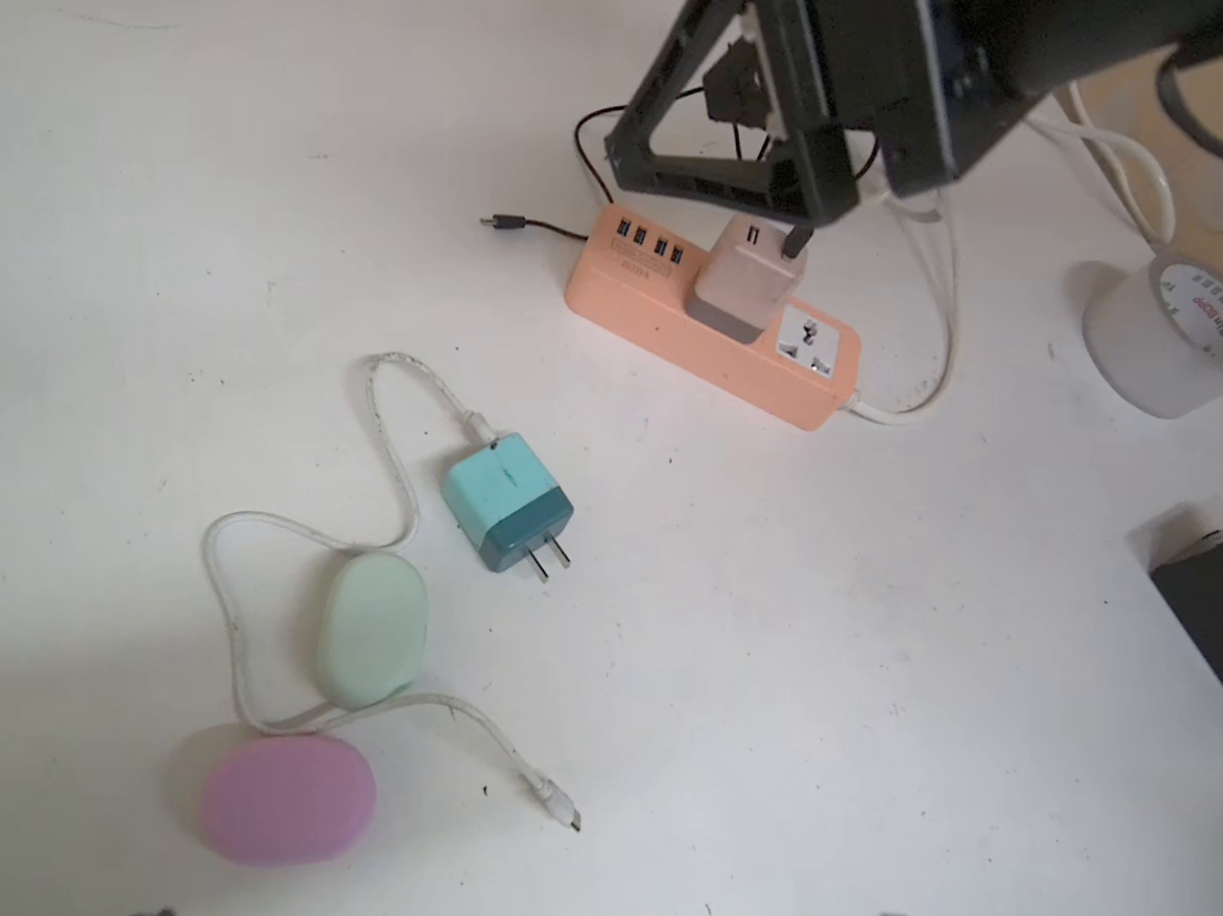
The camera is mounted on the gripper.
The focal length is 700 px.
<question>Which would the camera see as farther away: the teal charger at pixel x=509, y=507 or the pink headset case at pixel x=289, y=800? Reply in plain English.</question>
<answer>Given the teal charger at pixel x=509, y=507 and the pink headset case at pixel x=289, y=800, the farther one from the lens is the teal charger.</answer>
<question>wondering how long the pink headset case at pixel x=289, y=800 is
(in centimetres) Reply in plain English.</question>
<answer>The length of the pink headset case at pixel x=289, y=800 is about 5.8 cm.</answer>
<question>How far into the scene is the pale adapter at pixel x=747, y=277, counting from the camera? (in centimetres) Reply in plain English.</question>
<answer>The distance between the lens and the pale adapter at pixel x=747, y=277 is 32.3 cm.</answer>
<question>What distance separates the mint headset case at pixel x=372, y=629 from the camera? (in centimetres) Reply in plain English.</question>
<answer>Relative to the camera, the mint headset case at pixel x=372, y=629 sits at a depth of 26.7 cm.</answer>
